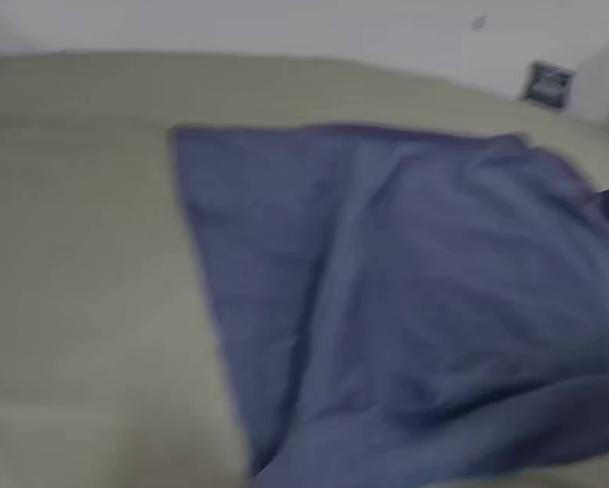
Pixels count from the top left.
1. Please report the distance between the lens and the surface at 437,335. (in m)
0.277 m or so.
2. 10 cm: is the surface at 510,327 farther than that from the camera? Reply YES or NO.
YES
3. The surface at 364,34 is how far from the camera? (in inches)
Its depth is about 43.1 in.
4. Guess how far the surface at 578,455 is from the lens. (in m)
Approximately 0.215 m.
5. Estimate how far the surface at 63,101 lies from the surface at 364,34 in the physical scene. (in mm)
Around 842 mm, point to point.
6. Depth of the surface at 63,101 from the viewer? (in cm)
Approximately 49.8 cm.
